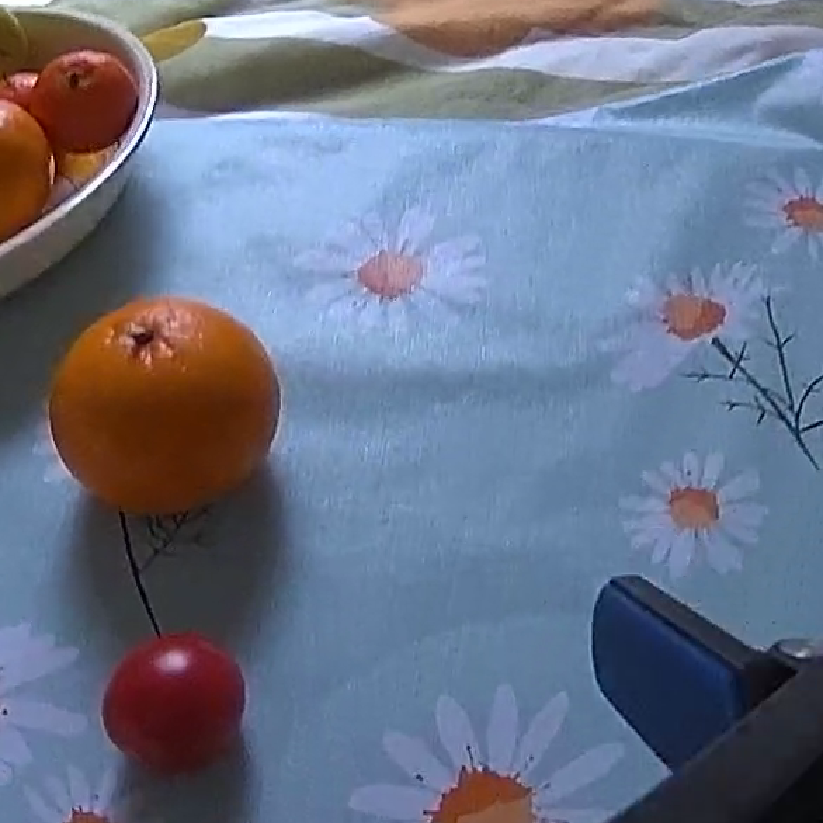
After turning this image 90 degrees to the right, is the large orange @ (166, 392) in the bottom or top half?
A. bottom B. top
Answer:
B
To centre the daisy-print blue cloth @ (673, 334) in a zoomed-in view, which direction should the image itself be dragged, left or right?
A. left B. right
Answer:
A
